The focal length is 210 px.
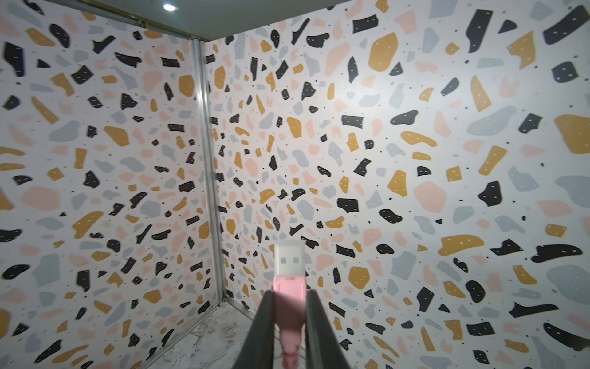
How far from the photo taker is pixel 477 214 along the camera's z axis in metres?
0.39

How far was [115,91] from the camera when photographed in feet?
1.85

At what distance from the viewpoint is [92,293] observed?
0.58 metres

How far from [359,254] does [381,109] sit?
1.110 ft

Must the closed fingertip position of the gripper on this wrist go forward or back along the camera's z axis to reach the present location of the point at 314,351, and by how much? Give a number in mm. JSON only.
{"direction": "back", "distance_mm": 32}

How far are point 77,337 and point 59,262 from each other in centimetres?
21.0

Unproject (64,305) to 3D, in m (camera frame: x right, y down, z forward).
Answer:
(-0.582, 0.296, 0.534)

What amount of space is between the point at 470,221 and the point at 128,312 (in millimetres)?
949

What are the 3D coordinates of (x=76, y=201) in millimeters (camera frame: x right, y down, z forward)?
(-549, 45, 531)

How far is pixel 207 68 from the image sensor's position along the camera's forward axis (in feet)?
2.34

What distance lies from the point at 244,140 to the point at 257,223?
27.1 centimetres

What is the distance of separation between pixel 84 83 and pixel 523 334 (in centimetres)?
107.2

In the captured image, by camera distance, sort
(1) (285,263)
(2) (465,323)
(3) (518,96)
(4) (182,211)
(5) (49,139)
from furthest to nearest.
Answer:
1. (4) (182,211)
2. (5) (49,139)
3. (2) (465,323)
4. (3) (518,96)
5. (1) (285,263)

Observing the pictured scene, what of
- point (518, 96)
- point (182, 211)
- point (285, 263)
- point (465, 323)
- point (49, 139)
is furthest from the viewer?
point (182, 211)

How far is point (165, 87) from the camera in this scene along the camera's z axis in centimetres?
65.5

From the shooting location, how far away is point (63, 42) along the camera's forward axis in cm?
48.1

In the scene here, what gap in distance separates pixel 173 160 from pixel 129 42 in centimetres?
32.3

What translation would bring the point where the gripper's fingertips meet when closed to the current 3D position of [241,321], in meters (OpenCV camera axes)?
(-0.188, 0.452, 0.705)

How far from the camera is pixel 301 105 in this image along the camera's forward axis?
0.55 metres

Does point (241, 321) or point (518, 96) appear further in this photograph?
point (241, 321)

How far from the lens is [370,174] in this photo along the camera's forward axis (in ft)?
1.61

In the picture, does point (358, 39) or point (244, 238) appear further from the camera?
point (244, 238)

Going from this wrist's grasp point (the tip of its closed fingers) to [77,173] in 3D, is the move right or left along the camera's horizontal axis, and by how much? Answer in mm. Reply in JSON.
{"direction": "left", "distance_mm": 540}

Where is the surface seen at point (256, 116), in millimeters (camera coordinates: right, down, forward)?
(-106, -191, 643)

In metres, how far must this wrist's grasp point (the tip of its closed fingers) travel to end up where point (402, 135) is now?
0.44

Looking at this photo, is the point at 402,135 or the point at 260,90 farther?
the point at 260,90

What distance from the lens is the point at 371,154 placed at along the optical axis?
482mm
